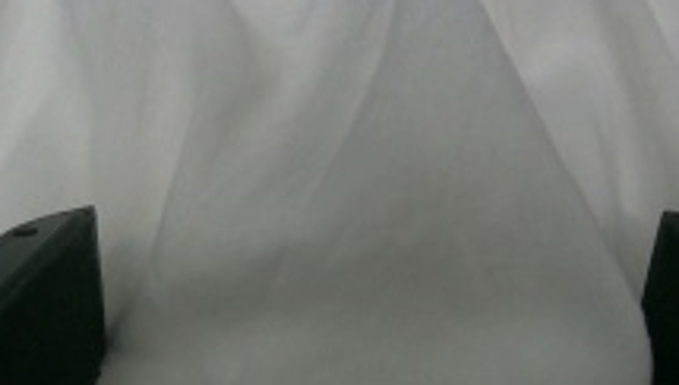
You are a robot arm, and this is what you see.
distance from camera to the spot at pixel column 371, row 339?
The camera depth at the spot at pixel column 371, row 339 is 11.0 cm.
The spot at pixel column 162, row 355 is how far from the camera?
In camera coordinates, the spot at pixel column 162, row 355 has a depth of 8.9 cm.
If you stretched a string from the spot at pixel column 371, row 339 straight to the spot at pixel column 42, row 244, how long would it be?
The direct distance between the spot at pixel column 371, row 339 and the spot at pixel column 42, row 244 works out to 5.3 cm.
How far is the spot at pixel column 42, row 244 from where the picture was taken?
The spot at pixel column 42, row 244 is at a depth of 8.1 cm.
